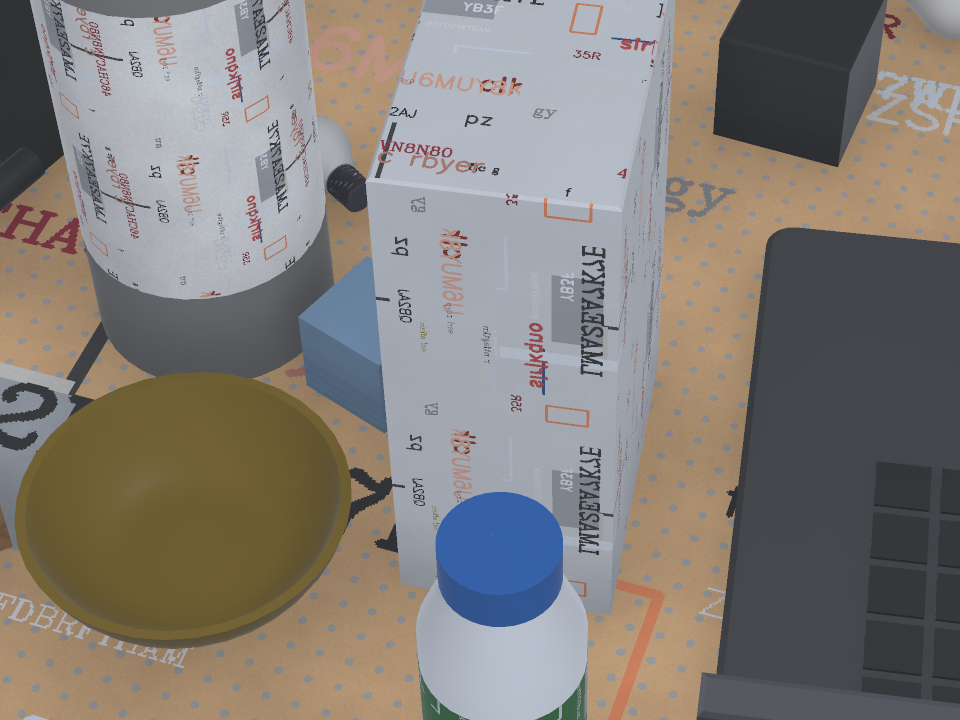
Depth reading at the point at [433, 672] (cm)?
56.1 centimeters

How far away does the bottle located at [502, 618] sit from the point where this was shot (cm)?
54.1 centimeters

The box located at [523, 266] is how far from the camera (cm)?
56.2 centimeters

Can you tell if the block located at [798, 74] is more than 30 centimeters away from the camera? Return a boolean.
true

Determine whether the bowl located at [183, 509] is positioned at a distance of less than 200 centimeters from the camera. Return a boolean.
true

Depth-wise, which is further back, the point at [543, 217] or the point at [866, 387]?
the point at [866, 387]

